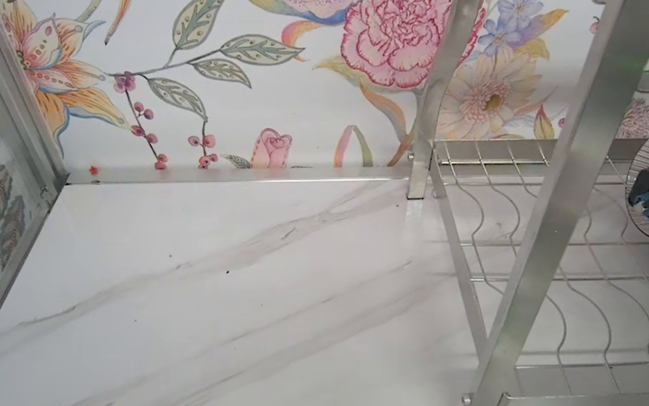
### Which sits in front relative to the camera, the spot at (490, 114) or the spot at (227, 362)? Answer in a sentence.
The closer one is the spot at (227, 362).

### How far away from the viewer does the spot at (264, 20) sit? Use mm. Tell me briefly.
Roughly 529 millimetres.

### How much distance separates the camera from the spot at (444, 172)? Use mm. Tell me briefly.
582 millimetres.

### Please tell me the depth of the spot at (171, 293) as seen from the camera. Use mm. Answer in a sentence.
The depth is 486 millimetres.

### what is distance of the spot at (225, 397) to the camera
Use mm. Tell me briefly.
Close to 412 millimetres.

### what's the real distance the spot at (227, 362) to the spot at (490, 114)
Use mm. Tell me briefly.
Roughly 418 millimetres in a straight line.

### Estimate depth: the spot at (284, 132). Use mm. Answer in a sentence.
The camera is 616 millimetres from the spot at (284, 132).

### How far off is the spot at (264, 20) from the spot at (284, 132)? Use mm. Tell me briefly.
About 133 millimetres.

